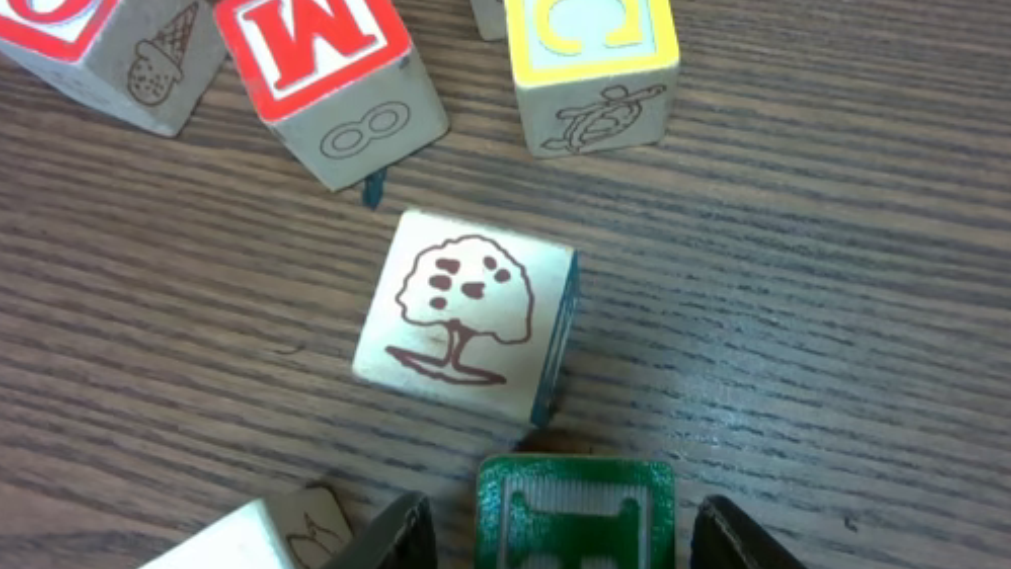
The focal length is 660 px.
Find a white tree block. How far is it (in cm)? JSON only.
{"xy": [467, 302], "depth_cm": 10.6}
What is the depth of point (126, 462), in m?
0.133
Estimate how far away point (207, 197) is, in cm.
14.6
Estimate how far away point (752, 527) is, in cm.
8.0
